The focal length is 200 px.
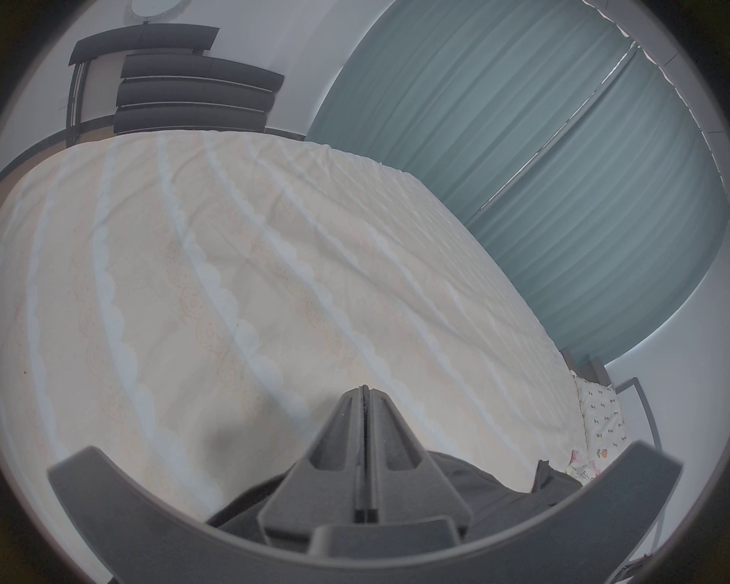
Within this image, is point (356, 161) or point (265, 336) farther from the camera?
point (356, 161)

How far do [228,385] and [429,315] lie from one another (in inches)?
9.36

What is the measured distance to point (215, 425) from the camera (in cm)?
8.4

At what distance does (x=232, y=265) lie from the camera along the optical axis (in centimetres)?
14.6

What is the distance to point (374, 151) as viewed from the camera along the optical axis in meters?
1.413

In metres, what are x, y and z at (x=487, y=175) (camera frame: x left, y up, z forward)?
(-0.810, 0.767, 1.048)

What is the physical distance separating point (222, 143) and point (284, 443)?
16.25 inches

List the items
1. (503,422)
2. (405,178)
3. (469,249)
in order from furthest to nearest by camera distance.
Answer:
1. (405,178)
2. (469,249)
3. (503,422)

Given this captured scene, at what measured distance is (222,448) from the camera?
0.079 metres

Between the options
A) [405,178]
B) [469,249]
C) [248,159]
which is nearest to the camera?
[248,159]

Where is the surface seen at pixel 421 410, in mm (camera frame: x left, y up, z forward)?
(-54, -114, 168)

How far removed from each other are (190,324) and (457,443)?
0.261 m

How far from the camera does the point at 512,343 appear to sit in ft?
1.333

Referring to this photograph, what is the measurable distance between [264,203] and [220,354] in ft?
0.614

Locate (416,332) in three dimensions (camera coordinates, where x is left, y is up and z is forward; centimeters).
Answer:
(-6.0, -4.7, 22.2)

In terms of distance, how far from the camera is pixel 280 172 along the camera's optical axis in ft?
0.889

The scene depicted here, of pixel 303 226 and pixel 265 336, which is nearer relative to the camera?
pixel 265 336

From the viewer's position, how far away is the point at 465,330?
0.300 metres

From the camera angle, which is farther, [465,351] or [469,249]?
[469,249]

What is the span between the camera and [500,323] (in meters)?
0.419

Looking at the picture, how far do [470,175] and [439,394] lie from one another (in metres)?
1.432

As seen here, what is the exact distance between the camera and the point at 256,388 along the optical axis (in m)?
0.110

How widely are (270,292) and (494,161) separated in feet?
4.941
